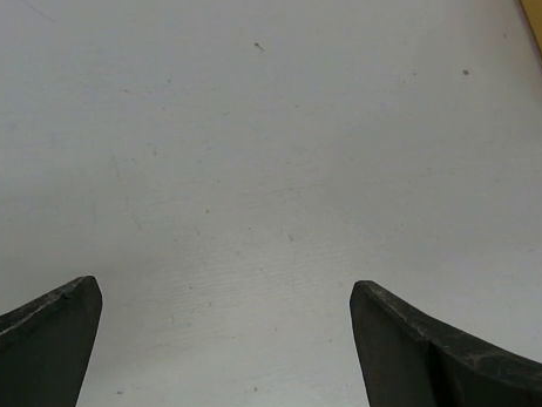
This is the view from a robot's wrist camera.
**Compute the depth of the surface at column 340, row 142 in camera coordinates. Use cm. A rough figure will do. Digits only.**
41

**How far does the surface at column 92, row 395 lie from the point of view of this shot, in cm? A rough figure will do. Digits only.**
29

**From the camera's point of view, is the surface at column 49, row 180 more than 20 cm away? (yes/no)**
Yes.

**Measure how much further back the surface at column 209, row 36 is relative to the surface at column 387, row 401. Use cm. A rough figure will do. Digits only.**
30

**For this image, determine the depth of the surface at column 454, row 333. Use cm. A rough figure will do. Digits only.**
10

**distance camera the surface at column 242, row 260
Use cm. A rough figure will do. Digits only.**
35

